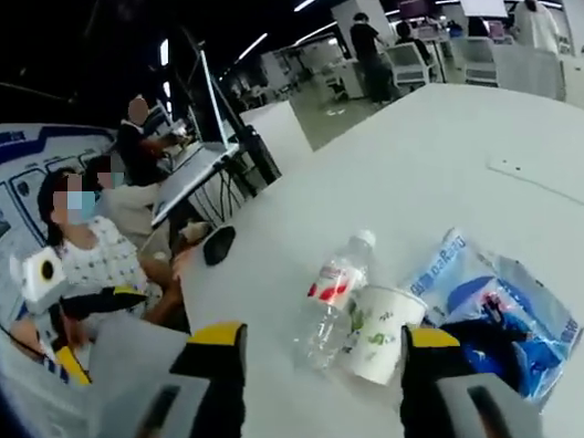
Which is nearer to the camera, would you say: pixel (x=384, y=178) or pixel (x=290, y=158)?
I'd say pixel (x=384, y=178).
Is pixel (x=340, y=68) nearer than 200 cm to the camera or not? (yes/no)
no
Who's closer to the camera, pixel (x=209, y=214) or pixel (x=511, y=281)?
It looks like pixel (x=511, y=281) is nearer.
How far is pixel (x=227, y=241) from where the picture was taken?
I'd estimate 48.1 cm.
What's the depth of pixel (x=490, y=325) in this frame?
Close to 12.5 cm.
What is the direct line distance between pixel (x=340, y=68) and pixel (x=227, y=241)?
I get 431.1 cm.
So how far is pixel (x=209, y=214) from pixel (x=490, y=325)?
That's roughly 195.9 cm.
